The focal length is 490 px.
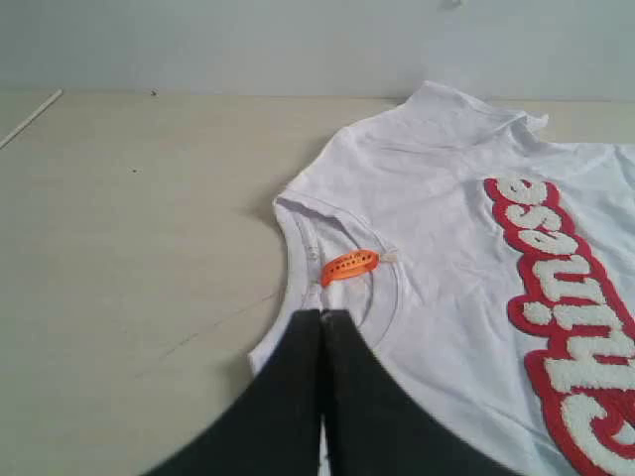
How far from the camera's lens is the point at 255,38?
608 mm

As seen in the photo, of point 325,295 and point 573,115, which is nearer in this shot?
point 325,295

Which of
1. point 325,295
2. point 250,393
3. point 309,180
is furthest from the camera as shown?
point 309,180

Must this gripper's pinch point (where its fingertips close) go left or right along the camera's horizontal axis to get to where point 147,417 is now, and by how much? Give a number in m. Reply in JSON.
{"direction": "left", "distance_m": 0.099}

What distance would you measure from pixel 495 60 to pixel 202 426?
548mm

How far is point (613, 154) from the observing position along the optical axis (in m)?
0.515

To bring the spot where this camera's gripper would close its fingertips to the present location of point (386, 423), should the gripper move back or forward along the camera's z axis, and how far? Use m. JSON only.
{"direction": "back", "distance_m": 0.049}

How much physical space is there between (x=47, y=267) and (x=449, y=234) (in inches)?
12.90

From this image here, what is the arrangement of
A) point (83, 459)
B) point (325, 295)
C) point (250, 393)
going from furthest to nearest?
point (325, 295), point (83, 459), point (250, 393)

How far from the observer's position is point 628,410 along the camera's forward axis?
0.946 ft

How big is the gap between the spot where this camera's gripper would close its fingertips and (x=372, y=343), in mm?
220

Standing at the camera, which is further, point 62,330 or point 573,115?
point 573,115

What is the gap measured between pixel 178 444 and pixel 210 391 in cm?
3.6

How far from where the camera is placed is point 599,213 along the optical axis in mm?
441

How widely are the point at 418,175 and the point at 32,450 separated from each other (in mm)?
384

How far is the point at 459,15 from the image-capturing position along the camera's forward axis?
58.1 cm

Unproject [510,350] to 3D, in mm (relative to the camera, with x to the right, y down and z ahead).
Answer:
(129, 89, 325)

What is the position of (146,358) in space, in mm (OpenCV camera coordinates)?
(-109, 92, 318)

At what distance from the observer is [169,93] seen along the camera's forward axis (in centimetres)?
66.0

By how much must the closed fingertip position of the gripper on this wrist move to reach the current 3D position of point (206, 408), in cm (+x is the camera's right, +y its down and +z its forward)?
(-6.6, 8.2, 17.1)

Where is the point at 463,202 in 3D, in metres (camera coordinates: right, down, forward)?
(0.138, -0.012, 0.456)

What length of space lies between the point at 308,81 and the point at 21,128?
1.145ft

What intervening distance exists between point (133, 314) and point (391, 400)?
0.307m

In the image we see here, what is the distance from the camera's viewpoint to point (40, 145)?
54.1 centimetres

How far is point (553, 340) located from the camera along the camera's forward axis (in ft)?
1.079

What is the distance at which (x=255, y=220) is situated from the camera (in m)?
0.437

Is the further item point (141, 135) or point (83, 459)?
point (141, 135)
